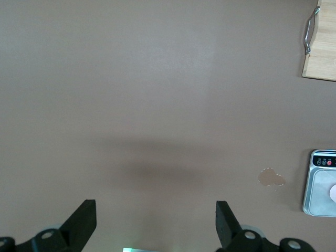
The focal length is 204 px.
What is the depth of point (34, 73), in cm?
56.2
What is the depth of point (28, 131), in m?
0.591
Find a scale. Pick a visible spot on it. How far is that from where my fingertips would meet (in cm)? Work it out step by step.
Where the fingertips would meet: at (156, 205), depth ≈ 16.4 cm
Scale: at (318, 199), depth ≈ 58.3 cm
Ahead = object depth - fingertip depth = 58.3 - 16.4 = 41.9 cm
Right of the fingertips ≈ 44.0 cm
Down from the fingertips ≈ 14.4 cm
Total distance = sqrt(ahead^2 + right^2 + down^2) = sqrt(41.9^2 + 44.0^2 + 14.4^2) = 62.4 cm
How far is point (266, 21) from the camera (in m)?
0.534
